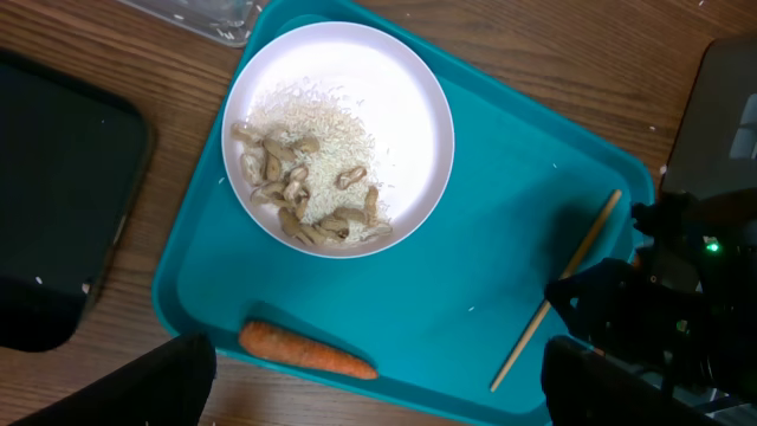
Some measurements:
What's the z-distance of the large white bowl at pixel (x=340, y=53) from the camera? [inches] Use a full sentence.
From where the picture was taken, the large white bowl at pixel (x=340, y=53) is about 12.1 inches away.
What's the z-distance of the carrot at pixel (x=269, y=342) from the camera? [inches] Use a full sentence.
From where the picture was taken, the carrot at pixel (x=269, y=342) is about 12.1 inches away.
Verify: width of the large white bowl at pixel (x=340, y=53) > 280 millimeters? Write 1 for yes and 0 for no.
0
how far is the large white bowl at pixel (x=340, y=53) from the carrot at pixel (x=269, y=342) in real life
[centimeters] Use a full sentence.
Measured point to point, the carrot at pixel (x=269, y=342) and the large white bowl at pixel (x=340, y=53) are 23.9 centimeters apart.
